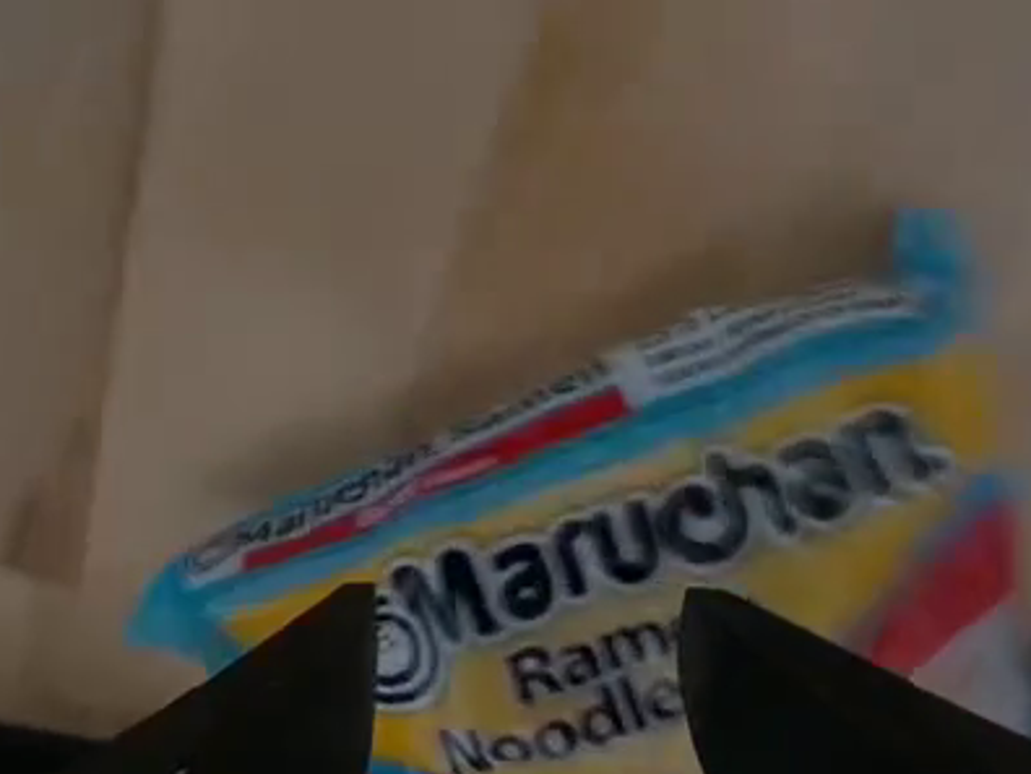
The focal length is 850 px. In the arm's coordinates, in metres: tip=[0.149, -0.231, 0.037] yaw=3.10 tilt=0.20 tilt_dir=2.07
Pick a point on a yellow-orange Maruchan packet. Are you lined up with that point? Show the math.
Yellow-orange Maruchan packet: pixel (667, 522)
Going straight down, the gripper lands at: (507, 508)
Gap right in the picture ≈ 0.026 m
Gap up in the picture ≈ -0.002 m
Picture right, in the arm's axes = (cos(yaw), sin(yaw)) = (cos(3.10), sin(3.10)) = (-0.999, 0.042)
Picture up, in the arm's axes = (-sin(yaw), cos(yaw)) = (-0.042, -0.999)
Move = gap right * picture right + gap up * picture up = 0.026 * (-0.999, 0.042) + (-0.002) * (-0.042, -0.999) = (-0.026, 0.003) m
Goal = tip + move = (0.149, -0.231) + (-0.026, 0.003) = (0.123, -0.228) m
Distance to move = sqrt((-0.026)^2 + 0.003^2) = 0.026 m
Lined up (within 0.02 m)? 0.026 >= 0.02, so no
